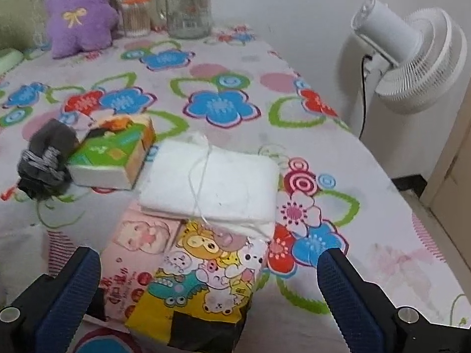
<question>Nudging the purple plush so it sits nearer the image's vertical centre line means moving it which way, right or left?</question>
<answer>right</answer>
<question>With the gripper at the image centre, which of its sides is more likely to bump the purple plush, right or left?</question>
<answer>left</answer>
